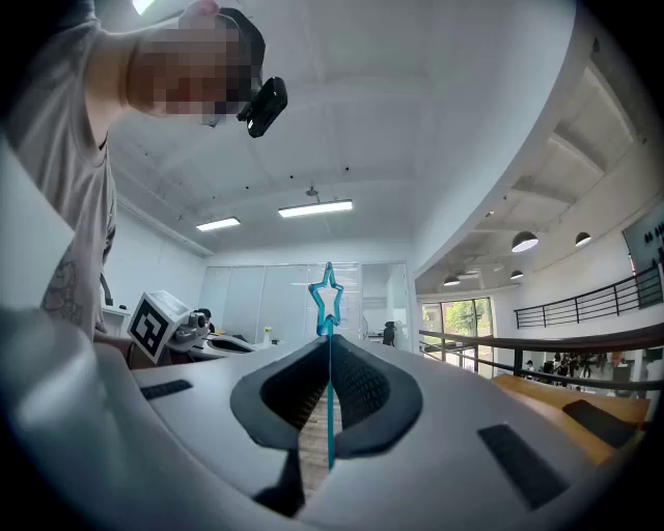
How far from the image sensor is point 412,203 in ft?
5.526

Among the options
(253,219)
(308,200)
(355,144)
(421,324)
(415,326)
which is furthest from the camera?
(421,324)

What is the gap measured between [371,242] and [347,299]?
76.7cm

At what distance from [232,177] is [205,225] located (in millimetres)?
654

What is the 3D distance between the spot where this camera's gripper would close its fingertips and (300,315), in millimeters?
1793

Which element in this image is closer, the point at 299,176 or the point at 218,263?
the point at 299,176

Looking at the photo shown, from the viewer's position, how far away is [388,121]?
0.950m

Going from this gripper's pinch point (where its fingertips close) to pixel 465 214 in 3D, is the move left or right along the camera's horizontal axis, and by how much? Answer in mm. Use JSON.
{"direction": "right", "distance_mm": 832}

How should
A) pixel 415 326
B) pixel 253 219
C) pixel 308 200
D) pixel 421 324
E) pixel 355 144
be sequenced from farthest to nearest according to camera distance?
pixel 421 324 > pixel 253 219 > pixel 308 200 > pixel 415 326 > pixel 355 144

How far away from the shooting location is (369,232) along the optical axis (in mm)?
1958

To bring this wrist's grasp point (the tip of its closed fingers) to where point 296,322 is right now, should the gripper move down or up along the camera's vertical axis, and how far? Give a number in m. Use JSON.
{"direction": "down", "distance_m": 0.641}

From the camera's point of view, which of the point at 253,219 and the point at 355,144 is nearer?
the point at 355,144

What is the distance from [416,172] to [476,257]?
240.3 centimetres

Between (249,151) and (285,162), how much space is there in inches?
14.73

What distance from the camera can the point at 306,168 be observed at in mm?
1441

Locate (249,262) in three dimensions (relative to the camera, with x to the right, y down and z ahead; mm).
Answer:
(-1221, 0, 2109)

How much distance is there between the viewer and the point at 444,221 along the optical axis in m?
1.051

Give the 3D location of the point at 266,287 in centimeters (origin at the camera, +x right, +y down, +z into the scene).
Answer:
(-88.3, 32.6, 193.7)

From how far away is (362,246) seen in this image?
6.303 ft

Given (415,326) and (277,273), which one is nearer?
(415,326)

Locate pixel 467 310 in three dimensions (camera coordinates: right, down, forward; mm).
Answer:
(3279, 1172, 3064)

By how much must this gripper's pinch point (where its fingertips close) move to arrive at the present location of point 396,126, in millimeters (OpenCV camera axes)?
(516, -1161, 866)

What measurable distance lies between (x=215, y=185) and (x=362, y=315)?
2.391 meters

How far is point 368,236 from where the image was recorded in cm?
194.3

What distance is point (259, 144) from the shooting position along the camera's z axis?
1.155 m

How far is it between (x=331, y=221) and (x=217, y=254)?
1988mm

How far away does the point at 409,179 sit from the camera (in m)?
1.414
